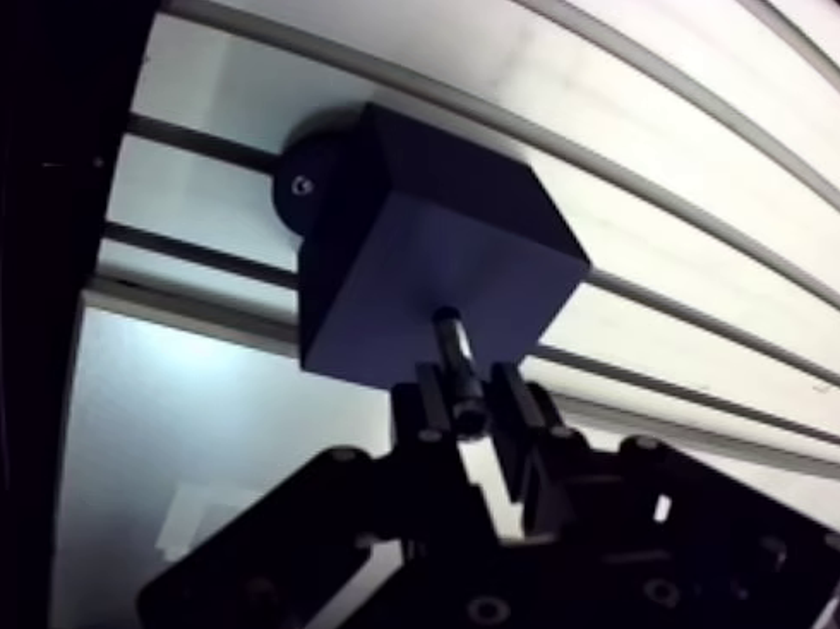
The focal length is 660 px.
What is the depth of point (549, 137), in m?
0.253
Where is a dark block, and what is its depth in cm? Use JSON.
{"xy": [439, 232], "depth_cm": 19.3}
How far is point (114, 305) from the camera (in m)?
0.272
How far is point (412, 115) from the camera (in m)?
0.240
